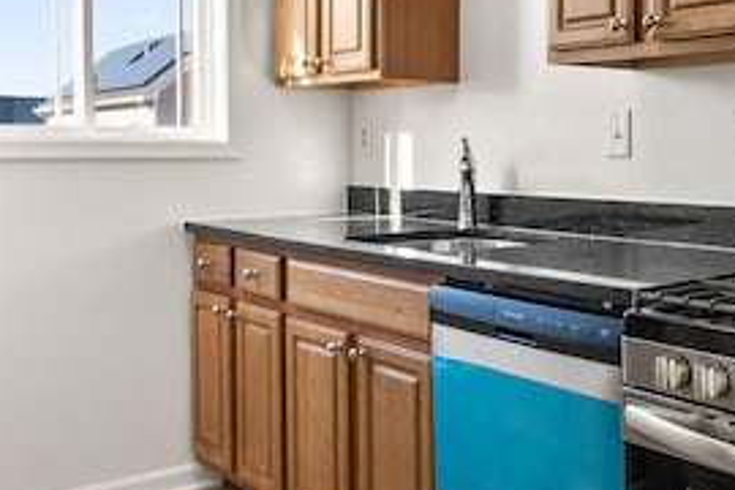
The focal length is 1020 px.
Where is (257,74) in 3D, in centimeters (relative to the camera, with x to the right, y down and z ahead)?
(-37, -59, 362)

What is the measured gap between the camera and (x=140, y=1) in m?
3.53

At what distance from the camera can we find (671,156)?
7.94 ft

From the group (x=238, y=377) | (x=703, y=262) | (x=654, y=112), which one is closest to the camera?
(x=703, y=262)

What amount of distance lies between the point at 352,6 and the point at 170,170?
0.84m

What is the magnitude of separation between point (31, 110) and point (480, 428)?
198cm

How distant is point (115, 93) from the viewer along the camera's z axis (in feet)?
11.6

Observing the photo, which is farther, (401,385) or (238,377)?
(238,377)

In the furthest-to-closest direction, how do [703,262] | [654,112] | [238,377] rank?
[238,377]
[654,112]
[703,262]

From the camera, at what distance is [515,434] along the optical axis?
1957 mm

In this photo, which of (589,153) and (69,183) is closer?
(589,153)

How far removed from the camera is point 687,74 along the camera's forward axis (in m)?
2.35

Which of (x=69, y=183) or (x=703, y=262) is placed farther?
(x=69, y=183)

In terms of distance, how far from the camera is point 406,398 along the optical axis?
2359 millimetres

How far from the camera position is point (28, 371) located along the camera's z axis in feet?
11.0

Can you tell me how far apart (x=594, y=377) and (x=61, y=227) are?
6.87 feet

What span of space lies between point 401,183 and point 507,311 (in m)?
1.52

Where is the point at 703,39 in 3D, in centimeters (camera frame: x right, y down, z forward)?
(67, -41, 194)

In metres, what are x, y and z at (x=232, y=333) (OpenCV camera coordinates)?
(-0.39, 0.27, 3.26)

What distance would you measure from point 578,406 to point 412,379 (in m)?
0.61

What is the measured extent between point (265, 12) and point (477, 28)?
2.83 ft

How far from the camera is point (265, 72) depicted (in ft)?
11.9

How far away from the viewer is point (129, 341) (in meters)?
3.49
